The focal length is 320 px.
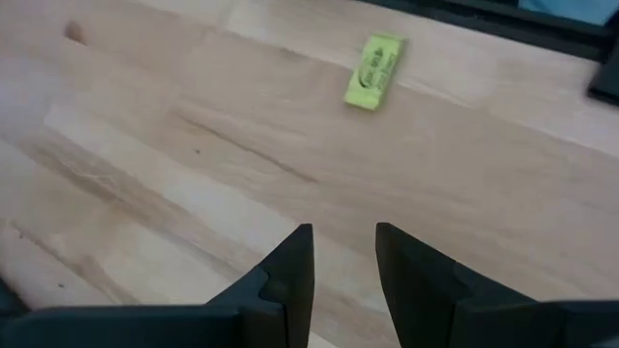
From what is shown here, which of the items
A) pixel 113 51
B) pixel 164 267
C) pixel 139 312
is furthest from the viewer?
pixel 113 51

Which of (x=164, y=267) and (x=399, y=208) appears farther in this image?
(x=164, y=267)

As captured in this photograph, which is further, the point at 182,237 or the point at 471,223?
the point at 182,237

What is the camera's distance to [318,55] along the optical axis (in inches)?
7.62

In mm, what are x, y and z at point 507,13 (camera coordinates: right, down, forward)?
(109, -88, 172)

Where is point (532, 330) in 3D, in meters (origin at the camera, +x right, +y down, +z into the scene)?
(0.028, 0.020, 0.039)

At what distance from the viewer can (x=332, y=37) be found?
19.4 cm

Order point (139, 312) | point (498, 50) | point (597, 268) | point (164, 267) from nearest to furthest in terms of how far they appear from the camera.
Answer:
point (139, 312)
point (597, 268)
point (498, 50)
point (164, 267)

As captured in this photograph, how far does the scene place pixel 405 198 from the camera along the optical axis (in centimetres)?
16.3

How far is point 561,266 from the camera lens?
5.50 inches

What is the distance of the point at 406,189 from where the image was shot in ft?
0.536

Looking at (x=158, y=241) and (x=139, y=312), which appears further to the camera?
(x=158, y=241)

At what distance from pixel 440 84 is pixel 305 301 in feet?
0.466

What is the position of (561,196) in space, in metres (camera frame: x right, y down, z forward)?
(0.118, 0.011, 0.146)

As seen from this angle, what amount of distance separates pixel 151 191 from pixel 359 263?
0.137 metres

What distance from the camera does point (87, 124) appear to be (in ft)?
0.746

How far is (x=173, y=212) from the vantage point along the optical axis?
0.194 m

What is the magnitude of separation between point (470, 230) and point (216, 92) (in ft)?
0.552

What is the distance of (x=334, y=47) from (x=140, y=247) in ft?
0.559

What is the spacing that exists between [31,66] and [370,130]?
0.902 feet

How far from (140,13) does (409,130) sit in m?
0.216

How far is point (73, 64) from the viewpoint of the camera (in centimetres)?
24.4

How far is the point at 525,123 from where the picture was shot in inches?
6.17
